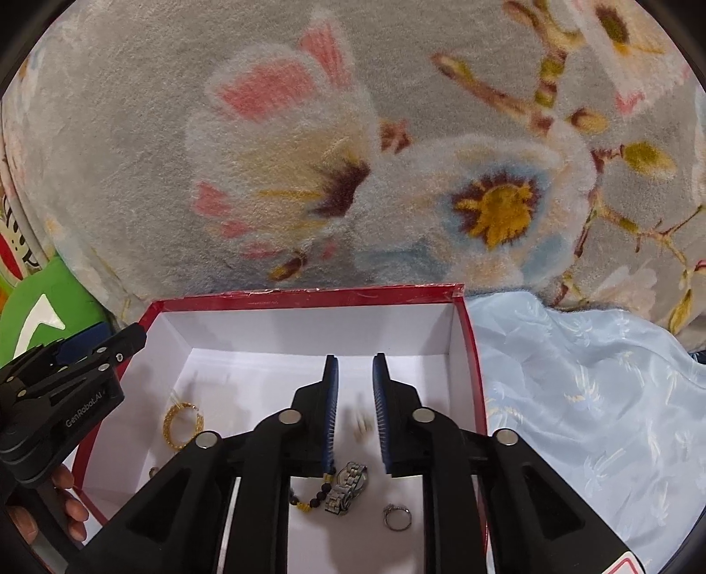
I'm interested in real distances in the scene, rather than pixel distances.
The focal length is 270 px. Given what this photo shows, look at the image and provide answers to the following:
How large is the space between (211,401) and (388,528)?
8.59 inches

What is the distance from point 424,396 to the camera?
0.728 ft

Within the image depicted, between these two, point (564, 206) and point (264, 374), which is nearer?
point (564, 206)

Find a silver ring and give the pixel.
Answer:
(396, 517)

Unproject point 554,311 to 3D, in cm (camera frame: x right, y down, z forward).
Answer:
(22.0, 1.7, 24.2)

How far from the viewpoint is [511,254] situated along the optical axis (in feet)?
0.684

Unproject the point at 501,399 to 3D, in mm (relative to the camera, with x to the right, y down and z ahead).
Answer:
(124, 86, 196)

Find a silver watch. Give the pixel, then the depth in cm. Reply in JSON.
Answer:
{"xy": [348, 486], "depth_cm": 17.1}

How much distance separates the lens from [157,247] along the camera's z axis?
0.255 metres

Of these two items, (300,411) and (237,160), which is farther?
(237,160)

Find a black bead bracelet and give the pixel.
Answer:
(311, 501)

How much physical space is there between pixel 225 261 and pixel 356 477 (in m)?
0.241

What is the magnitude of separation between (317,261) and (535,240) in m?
0.197

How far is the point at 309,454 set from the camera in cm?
6.6

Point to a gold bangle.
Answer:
[178,424]

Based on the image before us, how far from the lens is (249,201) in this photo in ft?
0.666

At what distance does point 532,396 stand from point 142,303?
504mm

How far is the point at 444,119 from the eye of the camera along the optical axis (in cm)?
14.0

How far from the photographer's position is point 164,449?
0.211m

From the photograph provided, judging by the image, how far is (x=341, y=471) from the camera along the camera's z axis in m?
0.183

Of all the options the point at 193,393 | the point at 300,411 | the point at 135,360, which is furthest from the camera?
the point at 193,393
